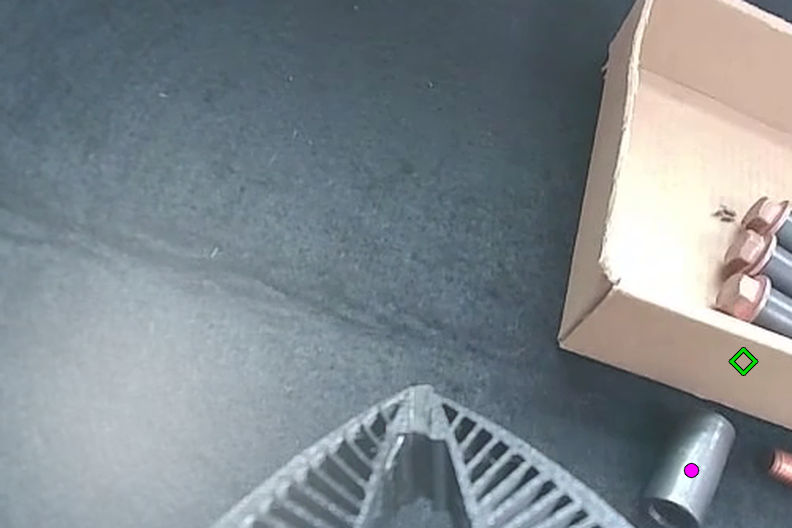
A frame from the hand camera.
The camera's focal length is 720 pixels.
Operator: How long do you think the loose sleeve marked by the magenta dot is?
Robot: About 3.7 centimetres
